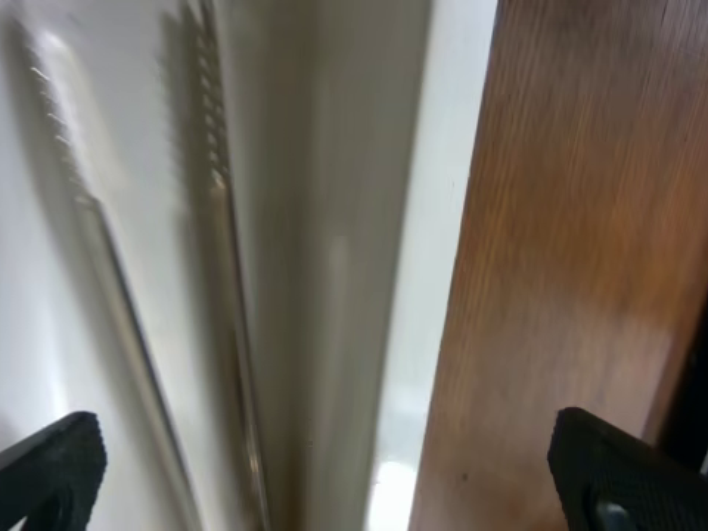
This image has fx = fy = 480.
> Say whether the point at (285,244) is located less than 7 centimetres from the camera that shot this.
no
> How far is the point at (471,272) from me, looking through this camera? Use cm. Number only.
18.7
> What's the 3D distance the point at (460,258) to the point at (2,338)? Use cm. Number only.
15.1
> Distance of the point at (460,258) from the lens? Use cm. Number only.
18.3
> Which of the point at (586,34) and the point at (2,338) is at the front, depth-wise?
point at (2,338)
> How far is the point at (28,255) away from the point at (3,223)? Use cm. Number only.
1.0
